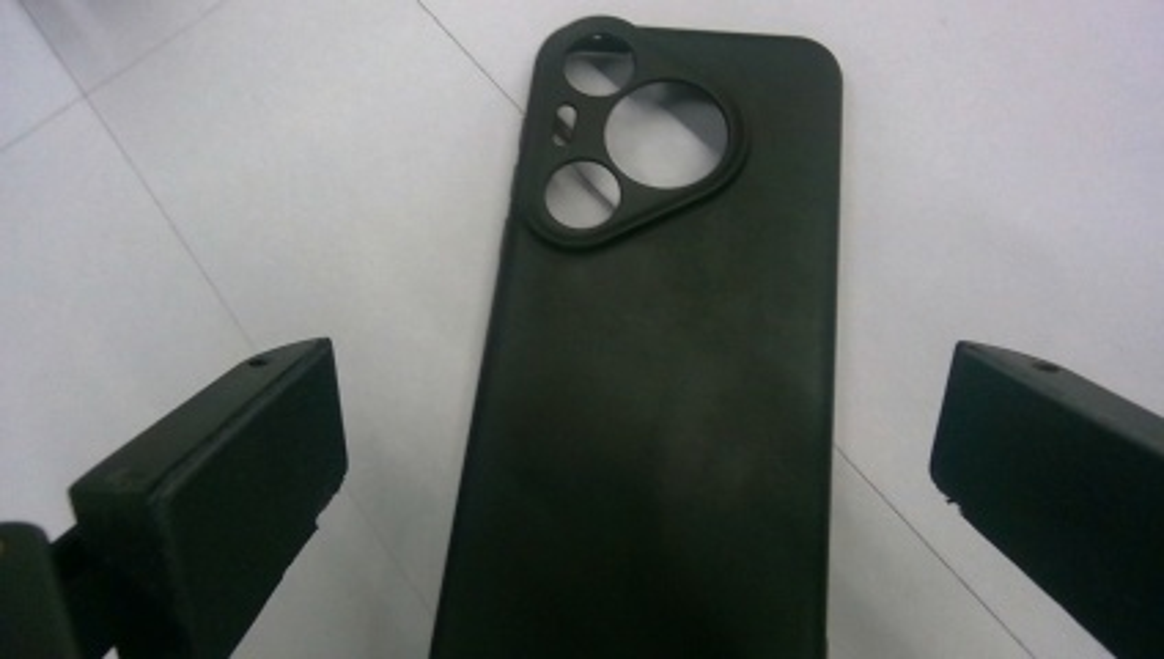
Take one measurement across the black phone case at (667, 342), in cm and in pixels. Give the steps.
Physical size: about 7.6 cm
Opposite edges: (490, 337), (833, 348)
Apparent size = sqrt((833 - 490)^2 + (348 - 337)^2) = 343 px
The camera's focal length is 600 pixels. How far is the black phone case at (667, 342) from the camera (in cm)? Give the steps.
Distance = focal length * physical size / apparent size = 600 * 7.6 / 343 = 13.3 cm
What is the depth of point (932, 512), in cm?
12.9
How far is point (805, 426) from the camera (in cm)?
12.5
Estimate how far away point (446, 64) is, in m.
0.166
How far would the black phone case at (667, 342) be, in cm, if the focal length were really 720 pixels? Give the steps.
Distance = focal length * physical size / apparent size = 720 * 7.6 / 343 = 16.0 cm
